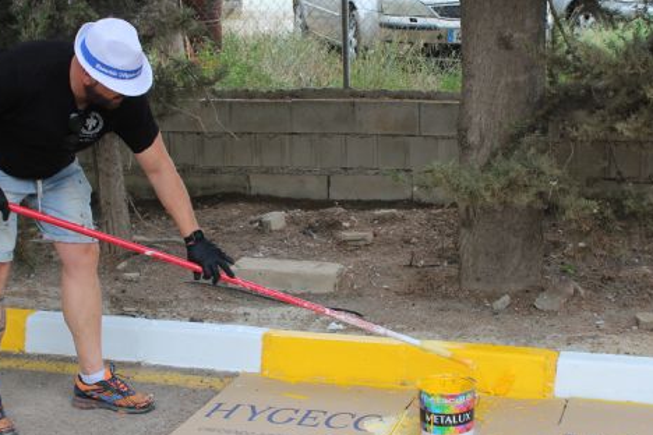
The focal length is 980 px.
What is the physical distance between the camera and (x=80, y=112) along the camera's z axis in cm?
404

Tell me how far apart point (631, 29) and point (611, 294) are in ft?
4.88

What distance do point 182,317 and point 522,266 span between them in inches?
76.0

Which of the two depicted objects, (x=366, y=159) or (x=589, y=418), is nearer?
(x=589, y=418)

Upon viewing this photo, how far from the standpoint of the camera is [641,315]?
5092 mm

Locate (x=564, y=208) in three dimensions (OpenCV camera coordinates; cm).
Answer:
(117, -4, 481)

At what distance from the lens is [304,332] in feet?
16.2

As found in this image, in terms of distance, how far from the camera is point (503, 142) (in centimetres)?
525

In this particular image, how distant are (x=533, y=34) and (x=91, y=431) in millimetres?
3074

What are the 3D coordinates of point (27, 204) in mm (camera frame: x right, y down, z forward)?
(-1311, -58, 4295)

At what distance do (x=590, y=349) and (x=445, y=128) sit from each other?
9.18 ft

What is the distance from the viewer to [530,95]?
5.32m

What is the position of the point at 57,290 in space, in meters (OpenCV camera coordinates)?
(-1.64, 0.45, 5.99)

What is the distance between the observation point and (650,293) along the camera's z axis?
556cm

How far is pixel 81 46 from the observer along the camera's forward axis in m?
3.83

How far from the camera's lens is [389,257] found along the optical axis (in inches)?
250

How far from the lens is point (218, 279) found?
4.25 m

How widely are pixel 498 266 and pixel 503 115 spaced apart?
85 cm

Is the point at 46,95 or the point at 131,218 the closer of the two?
the point at 46,95

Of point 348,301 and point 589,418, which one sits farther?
point 348,301

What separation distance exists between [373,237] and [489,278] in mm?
1340

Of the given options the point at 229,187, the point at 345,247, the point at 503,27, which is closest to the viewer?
the point at 503,27

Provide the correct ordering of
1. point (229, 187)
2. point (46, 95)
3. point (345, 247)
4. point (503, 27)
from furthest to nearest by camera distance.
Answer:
point (229, 187), point (345, 247), point (503, 27), point (46, 95)
